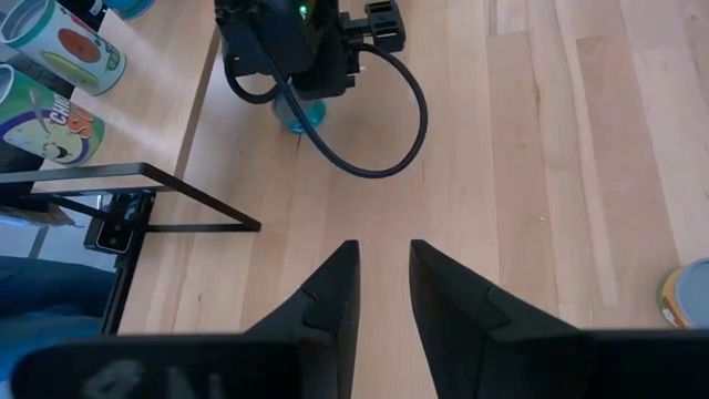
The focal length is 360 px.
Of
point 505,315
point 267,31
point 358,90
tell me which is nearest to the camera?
point 505,315

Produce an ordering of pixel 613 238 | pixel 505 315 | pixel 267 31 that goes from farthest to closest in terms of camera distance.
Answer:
pixel 613 238 → pixel 267 31 → pixel 505 315

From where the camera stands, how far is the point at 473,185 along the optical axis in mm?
381

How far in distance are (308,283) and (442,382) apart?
4.2 centimetres

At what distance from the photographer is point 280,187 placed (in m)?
0.46

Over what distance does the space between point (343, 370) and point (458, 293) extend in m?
0.03

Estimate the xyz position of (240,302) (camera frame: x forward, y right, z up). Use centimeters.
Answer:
(42.3, -13.4, -12.4)

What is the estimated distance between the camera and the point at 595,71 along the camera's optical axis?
38.0cm

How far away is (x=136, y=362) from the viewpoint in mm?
34

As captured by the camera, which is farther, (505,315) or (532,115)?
(532,115)

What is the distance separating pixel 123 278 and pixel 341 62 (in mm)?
421

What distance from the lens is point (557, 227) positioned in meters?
0.34

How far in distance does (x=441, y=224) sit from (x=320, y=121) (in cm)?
21.4

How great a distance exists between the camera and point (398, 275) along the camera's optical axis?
373 millimetres

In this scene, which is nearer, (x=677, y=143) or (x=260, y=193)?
(x=677, y=143)

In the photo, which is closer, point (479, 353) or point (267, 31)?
point (479, 353)

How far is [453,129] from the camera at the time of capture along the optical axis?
41.1cm

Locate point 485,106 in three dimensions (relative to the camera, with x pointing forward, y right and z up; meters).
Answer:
(0.408, 0.151, 0.103)

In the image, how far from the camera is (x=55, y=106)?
1.109 feet

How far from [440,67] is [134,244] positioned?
0.48 meters

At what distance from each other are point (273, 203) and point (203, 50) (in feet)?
0.63

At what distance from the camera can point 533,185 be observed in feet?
1.18

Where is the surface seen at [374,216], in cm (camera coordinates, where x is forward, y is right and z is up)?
(40.5, 2.4, -2.2)
